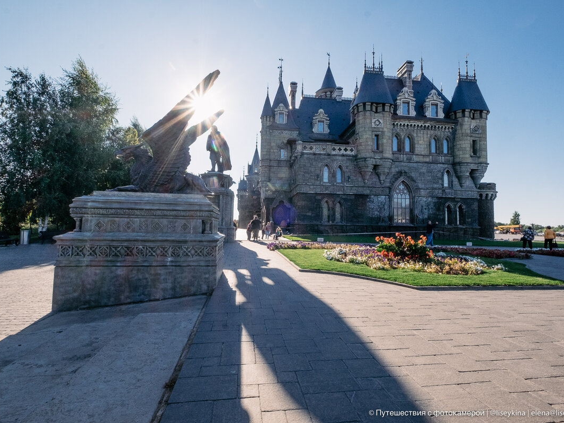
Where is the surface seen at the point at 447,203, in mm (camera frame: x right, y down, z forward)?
(17671, -898, 30400)

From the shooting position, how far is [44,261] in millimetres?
11927

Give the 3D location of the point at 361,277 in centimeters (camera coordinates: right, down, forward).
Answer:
(221, 185, 797)

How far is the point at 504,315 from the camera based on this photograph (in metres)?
4.68

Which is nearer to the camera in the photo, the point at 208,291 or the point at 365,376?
the point at 365,376

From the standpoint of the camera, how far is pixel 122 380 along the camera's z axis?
254 centimetres

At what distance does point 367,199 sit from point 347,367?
27977mm

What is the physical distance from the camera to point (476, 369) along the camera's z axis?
2879mm

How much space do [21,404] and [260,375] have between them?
1.87 metres

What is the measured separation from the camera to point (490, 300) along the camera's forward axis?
5.64 meters

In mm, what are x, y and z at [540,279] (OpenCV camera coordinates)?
(6806, 1800, 7483)

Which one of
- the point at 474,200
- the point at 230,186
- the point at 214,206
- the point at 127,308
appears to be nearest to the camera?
the point at 127,308

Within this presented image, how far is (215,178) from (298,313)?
16.0 meters

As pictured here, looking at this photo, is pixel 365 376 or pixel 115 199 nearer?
pixel 365 376

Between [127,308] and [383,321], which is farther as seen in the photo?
[127,308]

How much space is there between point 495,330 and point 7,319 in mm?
7577

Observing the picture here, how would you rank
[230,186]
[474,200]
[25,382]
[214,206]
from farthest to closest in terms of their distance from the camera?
[474,200], [230,186], [214,206], [25,382]

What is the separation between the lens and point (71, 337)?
3727 millimetres

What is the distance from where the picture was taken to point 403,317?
4.54 metres

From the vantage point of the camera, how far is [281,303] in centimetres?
533

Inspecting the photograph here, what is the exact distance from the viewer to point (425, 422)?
2078mm

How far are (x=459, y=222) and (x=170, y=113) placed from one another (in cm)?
3267

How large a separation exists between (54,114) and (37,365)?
25.6 meters
